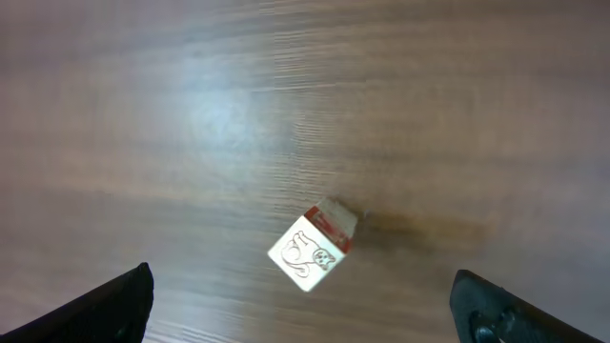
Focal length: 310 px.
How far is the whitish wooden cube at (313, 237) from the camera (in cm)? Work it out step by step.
Real span ≈ 3.0 cm
Endpoints: (296, 220), (338, 262)
Span in the image = √((338 - 296)² + (262 - 220)²) = 59 px
Distance = focal length · real span / span in the image = 310 · 3.0 / 59 = 15.8 cm
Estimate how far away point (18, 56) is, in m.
0.323
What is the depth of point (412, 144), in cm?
23.1
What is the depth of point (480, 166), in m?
0.220
